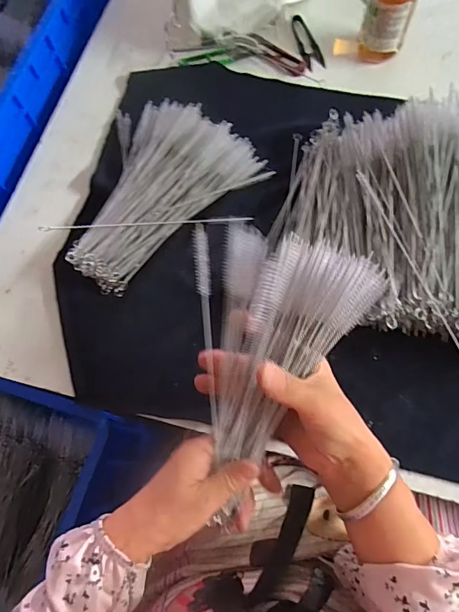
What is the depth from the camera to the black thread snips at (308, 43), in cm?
57.7
